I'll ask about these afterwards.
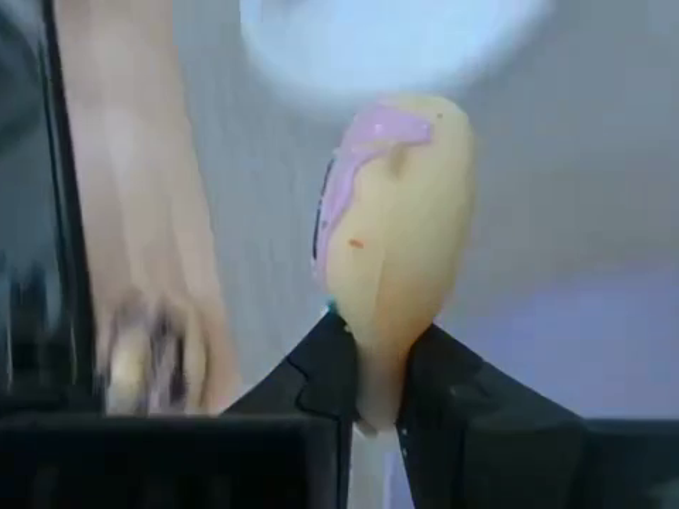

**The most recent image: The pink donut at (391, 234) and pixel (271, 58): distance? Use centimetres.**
About 23.2 cm.

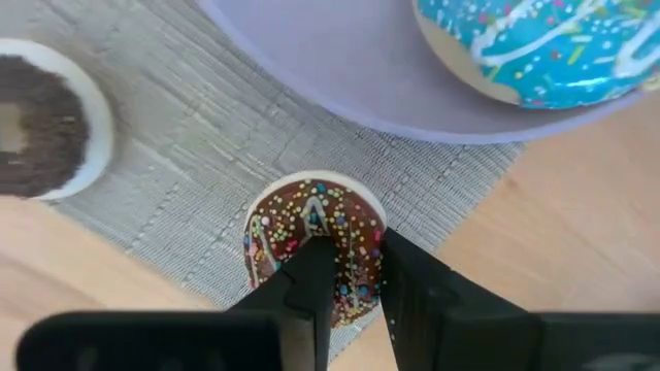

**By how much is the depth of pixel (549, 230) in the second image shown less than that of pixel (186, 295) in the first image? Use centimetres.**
15.7 cm.

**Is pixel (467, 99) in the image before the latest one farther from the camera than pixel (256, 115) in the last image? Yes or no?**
Yes.

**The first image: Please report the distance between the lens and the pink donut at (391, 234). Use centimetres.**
About 8.2 cm.

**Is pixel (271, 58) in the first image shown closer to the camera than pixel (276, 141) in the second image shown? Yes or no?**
No.

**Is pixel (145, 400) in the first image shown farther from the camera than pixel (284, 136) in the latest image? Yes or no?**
Yes.

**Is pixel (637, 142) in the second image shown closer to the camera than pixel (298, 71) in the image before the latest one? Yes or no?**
Yes.

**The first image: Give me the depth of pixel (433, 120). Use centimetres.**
About 8.7 cm.

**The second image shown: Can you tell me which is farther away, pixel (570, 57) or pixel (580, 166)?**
Pixel (580, 166).

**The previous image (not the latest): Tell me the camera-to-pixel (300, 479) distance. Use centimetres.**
About 3.9 cm.

